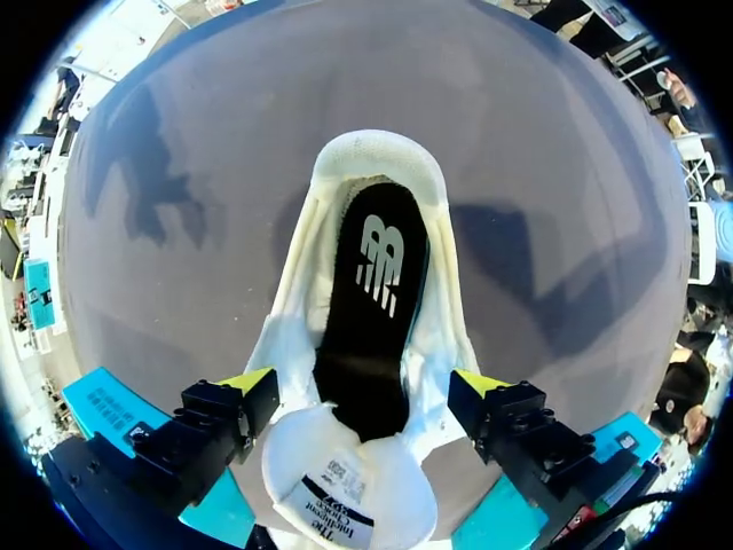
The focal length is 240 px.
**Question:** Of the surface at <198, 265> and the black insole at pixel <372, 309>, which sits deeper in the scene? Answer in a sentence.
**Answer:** Checking the surface at <198, 265> against the black insole at pixel <372, 309>, the farther from the camera turns out to be the surface at <198, 265>.

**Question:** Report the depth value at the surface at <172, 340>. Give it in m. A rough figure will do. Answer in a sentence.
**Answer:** In this image, the depth of the surface at <172, 340> is roughly 0.21m.

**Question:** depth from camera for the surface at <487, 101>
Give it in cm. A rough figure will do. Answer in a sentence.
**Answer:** The range from the camera to the surface at <487, 101> is 16cm.

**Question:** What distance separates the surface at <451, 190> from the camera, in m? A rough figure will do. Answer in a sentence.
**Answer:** The range from the camera to the surface at <451, 190> is 0.17m.

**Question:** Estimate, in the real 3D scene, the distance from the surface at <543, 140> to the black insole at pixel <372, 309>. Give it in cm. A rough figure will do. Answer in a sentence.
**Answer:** In the real scene, the surface at <543, 140> and the black insole at pixel <372, 309> are separated by 23cm, point to point.

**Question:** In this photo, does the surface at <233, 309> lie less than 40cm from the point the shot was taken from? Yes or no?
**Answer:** Yes

